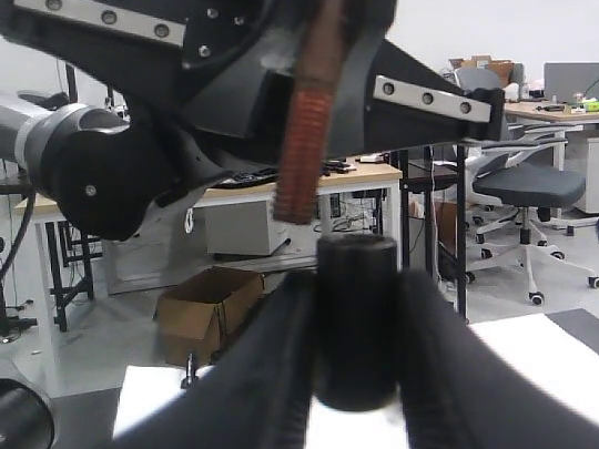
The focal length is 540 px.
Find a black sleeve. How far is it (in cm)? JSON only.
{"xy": [355, 307], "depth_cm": 10.7}
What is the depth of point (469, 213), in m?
3.518
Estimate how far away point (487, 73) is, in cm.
283.9
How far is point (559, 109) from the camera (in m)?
3.561
